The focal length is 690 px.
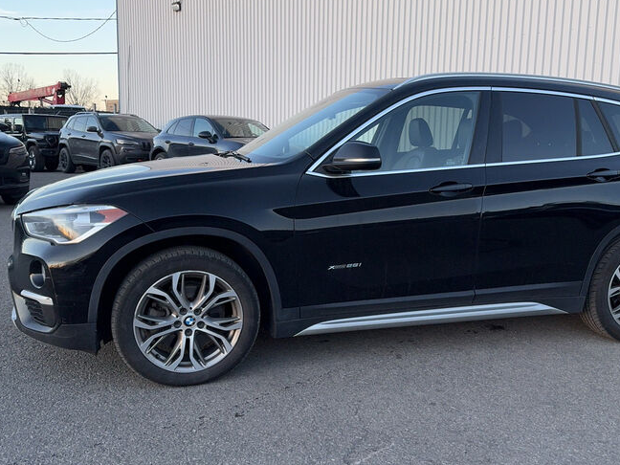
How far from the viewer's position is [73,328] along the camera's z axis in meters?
3.79

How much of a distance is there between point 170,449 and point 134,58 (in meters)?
23.1

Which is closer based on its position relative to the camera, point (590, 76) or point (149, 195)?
point (149, 195)

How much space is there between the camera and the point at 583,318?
4.73 metres

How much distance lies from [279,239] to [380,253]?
61 centimetres

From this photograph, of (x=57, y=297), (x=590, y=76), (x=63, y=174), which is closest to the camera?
(x=57, y=297)

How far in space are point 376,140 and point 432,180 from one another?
42 centimetres

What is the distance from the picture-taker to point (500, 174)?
4.25m

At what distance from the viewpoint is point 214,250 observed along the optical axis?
13.0ft

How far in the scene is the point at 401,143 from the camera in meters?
4.19

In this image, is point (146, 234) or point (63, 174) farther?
point (63, 174)

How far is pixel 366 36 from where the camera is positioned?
15634 mm

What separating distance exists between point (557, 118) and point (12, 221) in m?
3.50

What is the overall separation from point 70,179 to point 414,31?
1134cm

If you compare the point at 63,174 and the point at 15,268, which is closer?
the point at 15,268

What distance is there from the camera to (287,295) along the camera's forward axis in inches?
157

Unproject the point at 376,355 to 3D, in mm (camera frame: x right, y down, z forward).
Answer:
(434, 800, 4431)

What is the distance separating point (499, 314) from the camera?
438cm

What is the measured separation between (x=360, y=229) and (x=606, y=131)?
1926 millimetres

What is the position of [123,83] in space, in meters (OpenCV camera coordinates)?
(-6.65, -5.34, 25.19)

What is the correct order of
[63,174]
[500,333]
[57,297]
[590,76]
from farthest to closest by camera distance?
[63,174] → [590,76] → [500,333] → [57,297]

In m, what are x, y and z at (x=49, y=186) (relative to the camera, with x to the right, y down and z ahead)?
(-1.64, -0.29, 4.46)

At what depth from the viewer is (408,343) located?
4.66 metres
